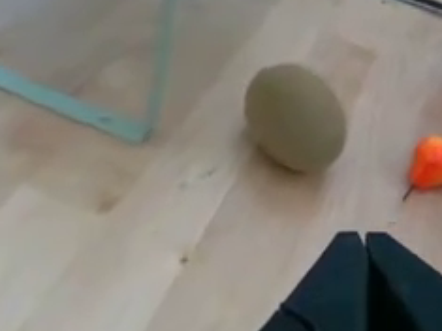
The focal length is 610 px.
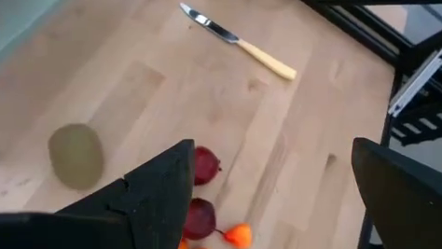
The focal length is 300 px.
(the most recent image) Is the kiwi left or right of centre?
left
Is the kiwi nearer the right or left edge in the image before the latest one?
right
